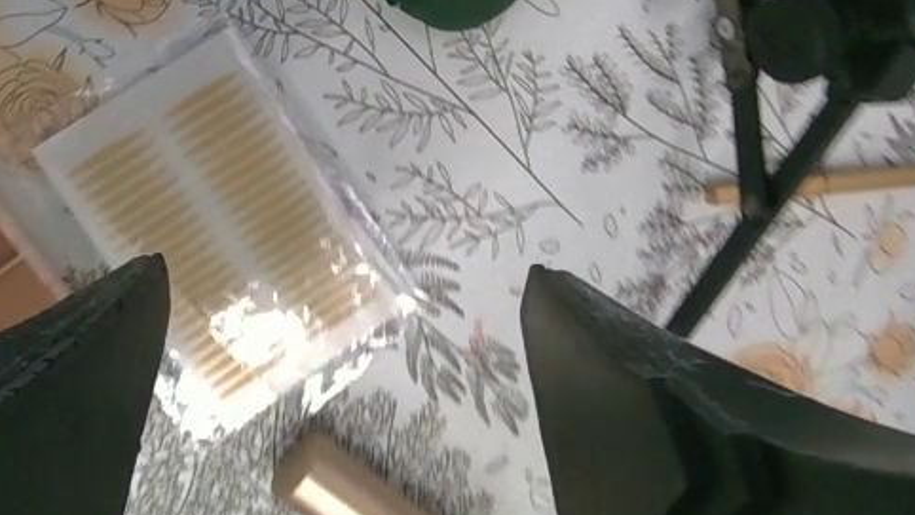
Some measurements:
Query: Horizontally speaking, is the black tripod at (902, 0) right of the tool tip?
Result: Yes
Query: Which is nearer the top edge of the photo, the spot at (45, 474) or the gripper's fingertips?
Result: The gripper's fingertips are nearer the top of the photo than the spot at (45, 474).
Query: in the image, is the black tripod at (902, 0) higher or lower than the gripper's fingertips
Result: In the image, the black tripod at (902, 0) appears higher than the gripper's fingertips.
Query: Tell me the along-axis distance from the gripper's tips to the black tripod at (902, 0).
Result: Around 63 millimeters forward.
